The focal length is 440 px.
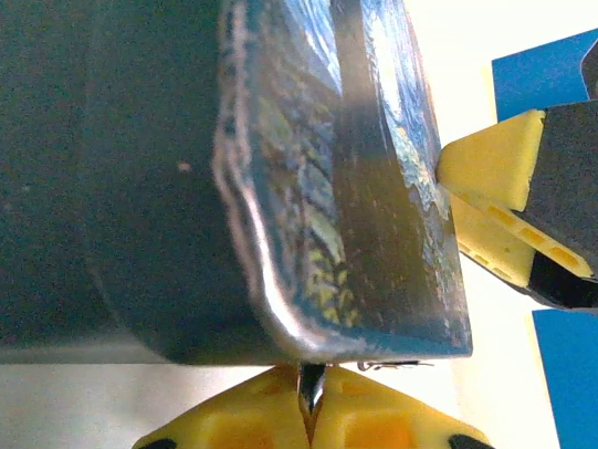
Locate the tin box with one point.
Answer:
[171, 131]

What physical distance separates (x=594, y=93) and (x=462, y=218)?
0.293 ft

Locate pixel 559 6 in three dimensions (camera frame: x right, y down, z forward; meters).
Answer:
(0.275, -0.230, 0.453)

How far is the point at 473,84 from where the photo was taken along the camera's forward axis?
0.563 meters

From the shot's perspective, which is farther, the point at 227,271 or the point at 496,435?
the point at 496,435

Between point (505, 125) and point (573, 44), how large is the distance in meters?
0.473

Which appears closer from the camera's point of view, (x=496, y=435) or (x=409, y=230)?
(x=409, y=230)

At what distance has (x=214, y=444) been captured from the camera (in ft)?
0.219

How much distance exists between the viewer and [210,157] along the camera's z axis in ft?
0.142

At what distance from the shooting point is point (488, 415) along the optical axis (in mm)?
640

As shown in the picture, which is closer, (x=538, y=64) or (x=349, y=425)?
(x=349, y=425)

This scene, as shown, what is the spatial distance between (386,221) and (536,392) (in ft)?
2.238

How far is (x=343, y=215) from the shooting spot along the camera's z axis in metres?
0.064

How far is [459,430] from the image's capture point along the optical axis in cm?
6.4

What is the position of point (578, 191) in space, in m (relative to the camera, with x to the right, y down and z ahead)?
(0.085, -0.010, 0.130)

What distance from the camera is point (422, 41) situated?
0.494 m

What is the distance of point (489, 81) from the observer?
55.7 cm
